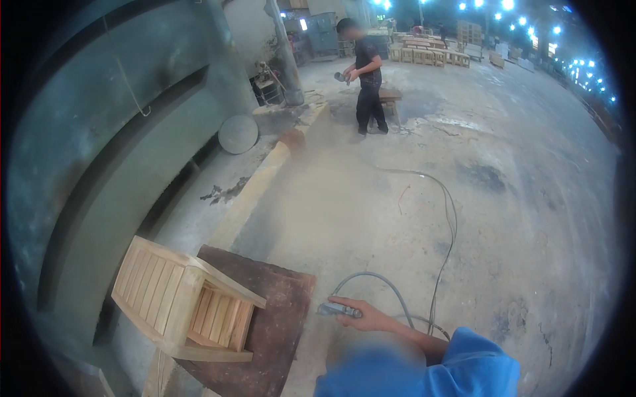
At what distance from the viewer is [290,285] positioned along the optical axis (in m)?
0.843

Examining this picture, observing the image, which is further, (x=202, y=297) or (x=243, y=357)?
(x=202, y=297)

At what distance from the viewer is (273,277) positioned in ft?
2.894

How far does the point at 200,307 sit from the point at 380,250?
1.309 m

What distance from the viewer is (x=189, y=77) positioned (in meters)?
1.720

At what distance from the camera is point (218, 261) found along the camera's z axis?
98.9 cm

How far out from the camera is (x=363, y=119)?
7.525 feet

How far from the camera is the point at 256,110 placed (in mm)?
2651

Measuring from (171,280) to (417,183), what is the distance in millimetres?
2031

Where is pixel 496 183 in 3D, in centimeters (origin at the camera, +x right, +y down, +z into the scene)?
(199.3, -19.0, 166.0)

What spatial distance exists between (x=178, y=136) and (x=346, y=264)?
2.369m

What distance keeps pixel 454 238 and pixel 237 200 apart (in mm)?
1748

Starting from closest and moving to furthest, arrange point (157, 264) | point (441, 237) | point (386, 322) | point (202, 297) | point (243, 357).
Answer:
point (386, 322), point (157, 264), point (243, 357), point (202, 297), point (441, 237)

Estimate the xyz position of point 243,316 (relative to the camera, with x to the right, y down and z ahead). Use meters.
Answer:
(-0.297, 0.452, 0.656)

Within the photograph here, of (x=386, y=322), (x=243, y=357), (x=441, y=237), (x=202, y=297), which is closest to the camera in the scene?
(x=386, y=322)

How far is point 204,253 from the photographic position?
103.9 centimetres

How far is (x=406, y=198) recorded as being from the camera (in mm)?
1765

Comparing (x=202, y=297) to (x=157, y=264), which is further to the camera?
(x=202, y=297)

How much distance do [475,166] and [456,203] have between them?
746 millimetres

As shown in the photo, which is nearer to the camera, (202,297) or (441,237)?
(202,297)

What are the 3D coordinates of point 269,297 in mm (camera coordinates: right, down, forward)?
(-231, 440, 820)

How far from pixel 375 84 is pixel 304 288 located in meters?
2.081

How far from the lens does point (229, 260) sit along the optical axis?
3.240 feet
